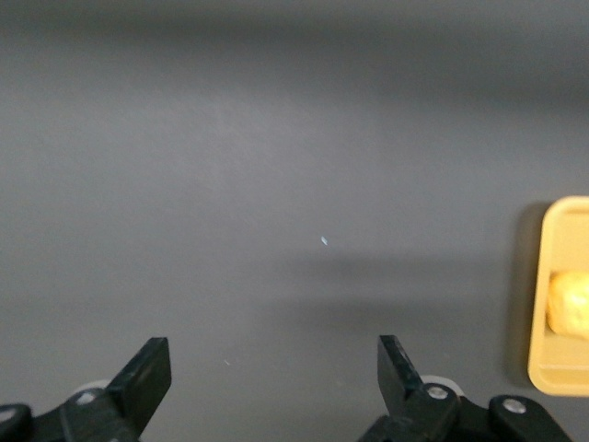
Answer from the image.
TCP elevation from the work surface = 12.5 in
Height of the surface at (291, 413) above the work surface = 0.0 in
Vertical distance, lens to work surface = 18.7 in
